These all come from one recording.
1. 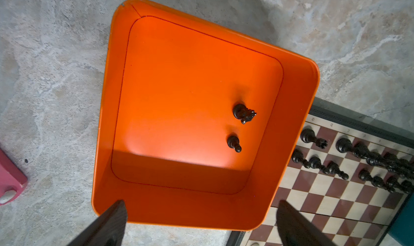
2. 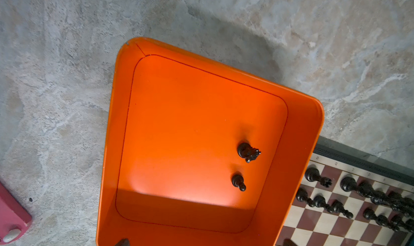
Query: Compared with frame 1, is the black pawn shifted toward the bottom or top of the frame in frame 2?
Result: Bottom.
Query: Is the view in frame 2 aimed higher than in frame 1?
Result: Yes.
